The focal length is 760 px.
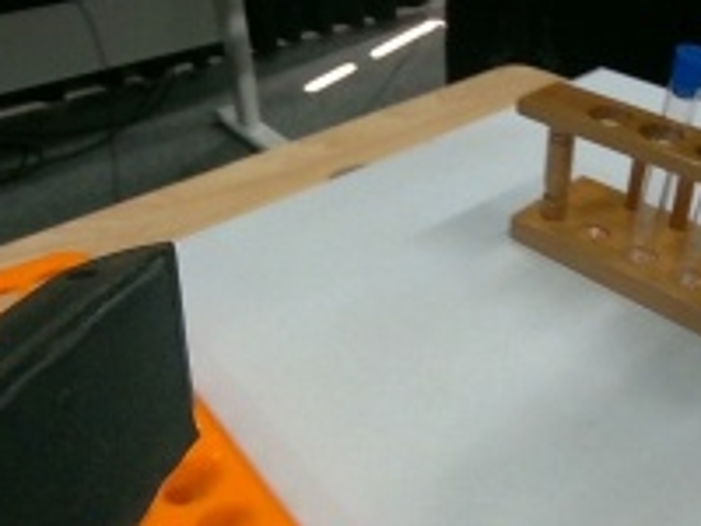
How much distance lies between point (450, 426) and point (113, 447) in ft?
0.820

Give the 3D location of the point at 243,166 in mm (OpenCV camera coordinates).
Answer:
(-73, -69, 563)

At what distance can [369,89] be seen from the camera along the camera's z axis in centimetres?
218.0

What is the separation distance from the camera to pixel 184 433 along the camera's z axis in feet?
0.307

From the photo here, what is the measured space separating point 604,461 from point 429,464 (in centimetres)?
7.0

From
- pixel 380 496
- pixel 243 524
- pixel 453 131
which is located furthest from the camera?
pixel 453 131

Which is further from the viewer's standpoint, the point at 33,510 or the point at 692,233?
the point at 692,233

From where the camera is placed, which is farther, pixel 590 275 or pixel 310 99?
pixel 310 99

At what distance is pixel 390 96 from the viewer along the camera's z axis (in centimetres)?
214.1

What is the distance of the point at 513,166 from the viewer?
49.3 centimetres

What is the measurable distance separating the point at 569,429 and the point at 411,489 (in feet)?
0.231

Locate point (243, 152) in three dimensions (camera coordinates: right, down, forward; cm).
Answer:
(-25.0, -27.0, 192.7)

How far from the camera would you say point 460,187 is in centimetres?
47.7

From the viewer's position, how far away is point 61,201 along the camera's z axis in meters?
1.774

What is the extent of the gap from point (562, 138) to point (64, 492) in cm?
34.5

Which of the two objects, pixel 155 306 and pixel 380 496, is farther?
pixel 380 496

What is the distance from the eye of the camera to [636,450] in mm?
294

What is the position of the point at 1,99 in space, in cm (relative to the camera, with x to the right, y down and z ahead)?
(-87.0, -41.7, 210.5)

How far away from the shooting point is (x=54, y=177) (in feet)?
6.149

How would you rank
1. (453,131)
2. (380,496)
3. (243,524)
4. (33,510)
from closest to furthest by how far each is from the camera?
(33,510)
(243,524)
(380,496)
(453,131)

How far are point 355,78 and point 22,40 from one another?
0.911 m

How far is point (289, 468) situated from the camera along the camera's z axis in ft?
1.009

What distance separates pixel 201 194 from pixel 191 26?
138.2cm
